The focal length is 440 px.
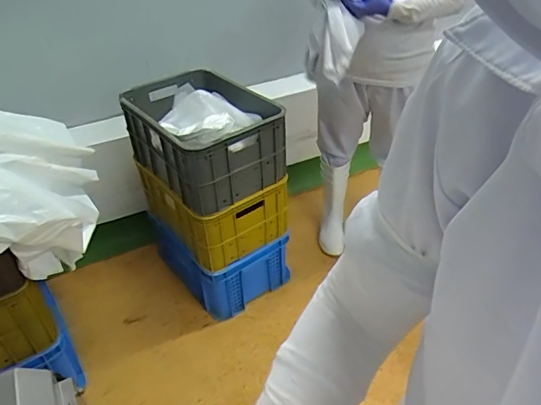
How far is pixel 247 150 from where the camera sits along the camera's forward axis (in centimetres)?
129.9

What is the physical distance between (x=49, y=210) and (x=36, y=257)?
148mm

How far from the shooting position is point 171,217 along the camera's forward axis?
60.85 inches

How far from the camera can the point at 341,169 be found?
179.9cm

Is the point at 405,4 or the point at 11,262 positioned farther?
the point at 405,4

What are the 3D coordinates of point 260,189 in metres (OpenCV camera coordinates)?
(-0.032, -0.042, 1.416)

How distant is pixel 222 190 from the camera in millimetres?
1312

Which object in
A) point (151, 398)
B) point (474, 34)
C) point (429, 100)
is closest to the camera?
point (474, 34)

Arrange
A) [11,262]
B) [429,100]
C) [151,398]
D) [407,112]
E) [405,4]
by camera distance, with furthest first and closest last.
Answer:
[151,398] > [405,4] > [11,262] > [407,112] > [429,100]

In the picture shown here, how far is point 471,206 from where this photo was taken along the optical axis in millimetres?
228

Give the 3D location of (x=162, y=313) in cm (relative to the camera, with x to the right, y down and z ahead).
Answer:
(-40.3, 41.4, 165.4)

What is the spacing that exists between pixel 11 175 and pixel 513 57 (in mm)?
1114

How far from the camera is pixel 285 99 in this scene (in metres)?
1.962

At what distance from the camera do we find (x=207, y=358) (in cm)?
149.5

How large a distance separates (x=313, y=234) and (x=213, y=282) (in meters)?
0.865

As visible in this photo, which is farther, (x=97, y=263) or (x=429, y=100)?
(x=97, y=263)

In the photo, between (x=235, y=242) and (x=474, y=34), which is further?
(x=235, y=242)

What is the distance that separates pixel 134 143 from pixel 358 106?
0.829 metres

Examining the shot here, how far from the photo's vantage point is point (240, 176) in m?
1.332

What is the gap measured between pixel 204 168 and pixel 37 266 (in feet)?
1.688

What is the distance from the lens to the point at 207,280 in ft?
4.824

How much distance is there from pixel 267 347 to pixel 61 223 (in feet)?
2.685

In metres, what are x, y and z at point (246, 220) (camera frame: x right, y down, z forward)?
(-0.078, 0.057, 1.440)
